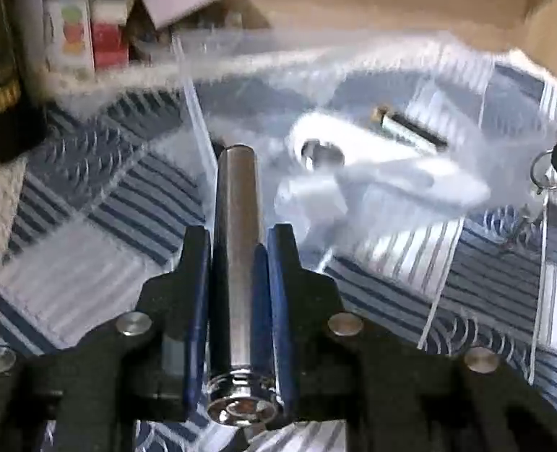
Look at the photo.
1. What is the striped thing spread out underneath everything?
A patterned cloth
2. Work out how far the spot seen at x=408, y=131 is from the camera's viewpoint. [millimeters] Leave out the unit.
357
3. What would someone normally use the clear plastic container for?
It is normally used for storing and carrying small items.
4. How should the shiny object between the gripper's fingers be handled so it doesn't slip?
Grip it firmly but gently around its middle, since its smooth, rounded surface could slip or roll.
